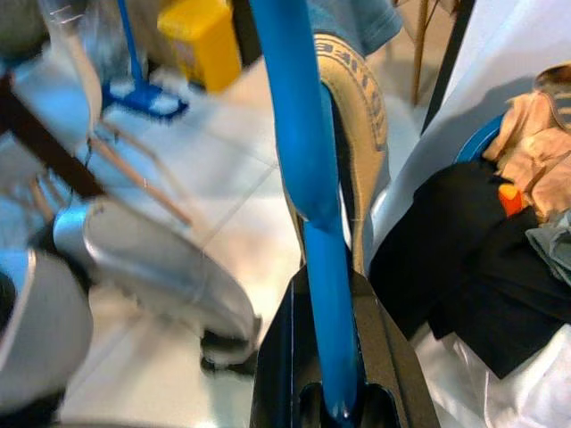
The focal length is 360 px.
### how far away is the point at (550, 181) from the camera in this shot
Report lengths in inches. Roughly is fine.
14

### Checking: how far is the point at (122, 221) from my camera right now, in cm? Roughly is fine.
39

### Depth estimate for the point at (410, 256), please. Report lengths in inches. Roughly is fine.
12

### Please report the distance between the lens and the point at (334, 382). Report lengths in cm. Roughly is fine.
6

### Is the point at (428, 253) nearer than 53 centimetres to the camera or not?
yep

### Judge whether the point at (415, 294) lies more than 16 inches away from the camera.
nope

